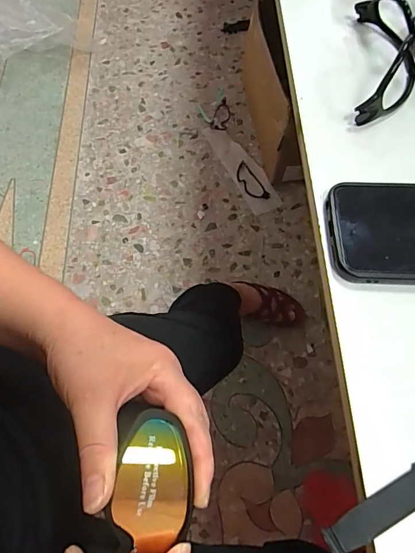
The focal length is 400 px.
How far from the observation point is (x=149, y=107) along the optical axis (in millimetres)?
1325

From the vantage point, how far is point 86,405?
236 millimetres

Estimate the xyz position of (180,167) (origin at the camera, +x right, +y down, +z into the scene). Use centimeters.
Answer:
(-8.8, -35.3, 123.9)

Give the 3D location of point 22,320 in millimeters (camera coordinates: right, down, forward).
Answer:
(-125, 28, 266)

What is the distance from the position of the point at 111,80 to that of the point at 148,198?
536 mm

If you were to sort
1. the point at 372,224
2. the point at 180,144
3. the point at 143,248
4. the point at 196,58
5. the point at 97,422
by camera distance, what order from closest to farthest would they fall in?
the point at 97,422, the point at 372,224, the point at 143,248, the point at 180,144, the point at 196,58

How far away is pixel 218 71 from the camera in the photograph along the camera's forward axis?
1.400 meters

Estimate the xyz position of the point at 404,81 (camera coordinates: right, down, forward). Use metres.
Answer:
(0.180, -0.181, 0.357)

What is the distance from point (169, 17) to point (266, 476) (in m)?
1.621

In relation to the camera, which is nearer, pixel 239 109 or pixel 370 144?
pixel 370 144

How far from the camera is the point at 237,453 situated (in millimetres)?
944

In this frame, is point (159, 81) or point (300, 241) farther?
point (159, 81)

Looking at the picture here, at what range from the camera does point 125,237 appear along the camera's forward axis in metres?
1.138

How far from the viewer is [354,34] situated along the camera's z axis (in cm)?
39.0

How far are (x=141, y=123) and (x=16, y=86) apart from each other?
503 millimetres

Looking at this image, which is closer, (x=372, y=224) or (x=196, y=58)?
(x=372, y=224)

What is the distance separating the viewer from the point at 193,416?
0.251 meters

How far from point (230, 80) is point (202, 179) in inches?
17.67

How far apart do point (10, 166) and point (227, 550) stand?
121.1 centimetres

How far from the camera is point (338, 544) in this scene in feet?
0.740

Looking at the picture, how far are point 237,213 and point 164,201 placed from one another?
225mm

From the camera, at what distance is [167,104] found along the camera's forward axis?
134.1 centimetres

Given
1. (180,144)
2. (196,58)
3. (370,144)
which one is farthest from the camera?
(196,58)
